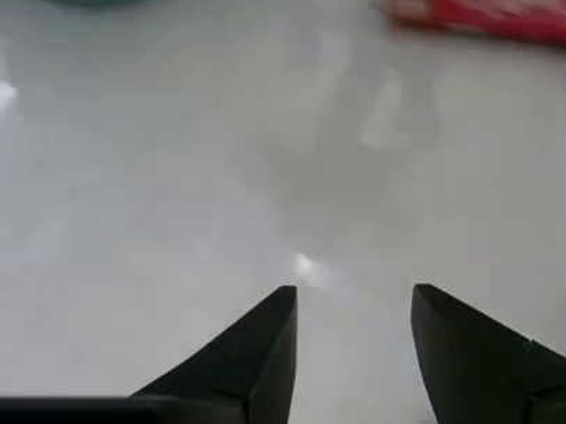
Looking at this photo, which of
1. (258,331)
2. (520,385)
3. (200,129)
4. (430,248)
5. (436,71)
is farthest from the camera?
(436,71)

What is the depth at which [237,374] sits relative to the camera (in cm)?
6.4

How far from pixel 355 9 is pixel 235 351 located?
0.350m

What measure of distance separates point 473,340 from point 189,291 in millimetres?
151

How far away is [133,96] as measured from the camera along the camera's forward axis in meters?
0.288

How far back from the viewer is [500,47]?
0.331 m

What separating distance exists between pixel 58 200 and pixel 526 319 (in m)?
0.233

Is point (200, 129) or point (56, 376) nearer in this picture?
point (56, 376)

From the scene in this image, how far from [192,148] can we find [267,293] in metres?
0.102

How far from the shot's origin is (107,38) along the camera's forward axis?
32.8 centimetres

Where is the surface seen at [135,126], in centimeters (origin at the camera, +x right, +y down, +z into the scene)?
(-8.5, -4.9, 27.0)

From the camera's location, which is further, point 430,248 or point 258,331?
point 430,248

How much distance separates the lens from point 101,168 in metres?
0.249

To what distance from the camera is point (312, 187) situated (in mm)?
242

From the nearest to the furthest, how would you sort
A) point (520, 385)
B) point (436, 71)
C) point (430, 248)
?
point (520, 385) < point (430, 248) < point (436, 71)

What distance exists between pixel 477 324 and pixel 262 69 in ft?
0.858

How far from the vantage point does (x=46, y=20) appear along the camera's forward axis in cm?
34.0

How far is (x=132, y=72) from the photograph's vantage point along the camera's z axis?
0.995 feet

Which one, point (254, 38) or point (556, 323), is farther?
point (254, 38)

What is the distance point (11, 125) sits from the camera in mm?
270

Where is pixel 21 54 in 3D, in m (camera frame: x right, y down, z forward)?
(-0.173, -0.104, 0.314)

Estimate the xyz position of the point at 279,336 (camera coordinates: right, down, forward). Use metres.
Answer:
(-0.001, 0.022, 0.077)

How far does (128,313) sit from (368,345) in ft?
0.339
